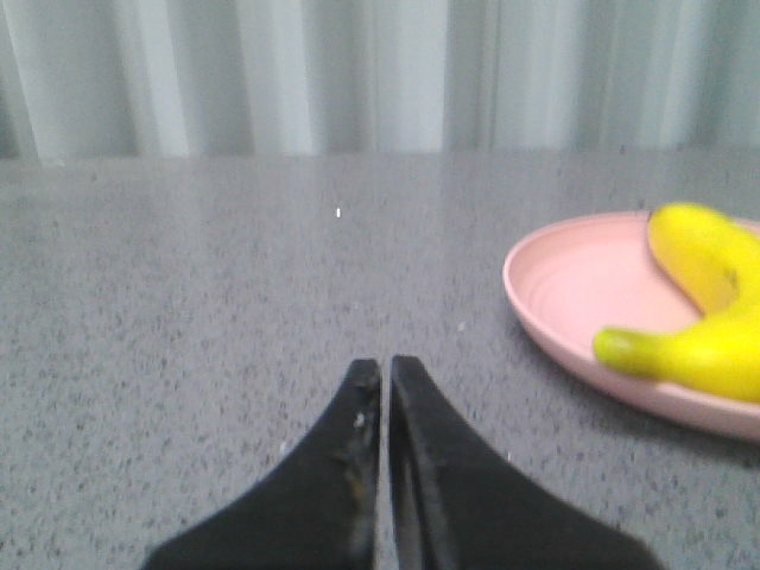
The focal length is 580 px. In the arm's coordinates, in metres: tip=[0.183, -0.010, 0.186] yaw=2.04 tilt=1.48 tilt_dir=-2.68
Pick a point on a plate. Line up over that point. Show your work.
Plate: pixel (584, 273)
Spot straight below the gripper: below the picture
Error right in the picture ≈ 0.131 m
Error up in the picture ≈ 0.226 m
Picture right, in the arm's axes = (cos(yaw), sin(yaw)) = (cos(2.04), sin(2.04)) = (-0.452, 0.892)
Picture up, in the arm's axes = (-sin(yaw), cos(yaw)) = (-0.892, -0.452)
Move = error right × picture right + error up × picture up = 0.131 × (-0.452, 0.892) + 0.226 × (-0.892, -0.452) = (-0.261, 0.015) m
Target = tip + move = (0.183, -0.010) + (-0.261, 0.015) = (-0.078, 0.005) m
Length of the move = √((-0.261)² + 0.015²) = 0.261 m
Lined up already (within 0.02 m)? 0.261 ≥ 0.02, so no
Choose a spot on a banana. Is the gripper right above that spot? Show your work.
Banana: pixel (705, 252)
Spot straight below the gripper: below the picture
Error right in the picture ≈ 0.169 m
Error up in the picture ≈ 0.178 m
Picture right, in the arm's axes = (cos(yaw), sin(yaw)) = (cos(2.04), sin(2.04)) = (-0.452, 0.892)
Picture up, in the arm's axes = (-sin(yaw), cos(yaw)) = (-0.892, -0.452)
Move = error right × picture right + error up × picture up = 0.169 × (-0.452, 0.892) + 0.178 × (-0.892, -0.452) = (-0.235, 0.070) m
Target = tip + move = (0.183, -0.010) + (-0.235, 0.070) = (-0.052, 0.060) m
Length of the move = √((-0.235)² + 0.070²) = 0.245 m
Lined up (within 0.02 m)? 0.245 ≥ 0.02, so no
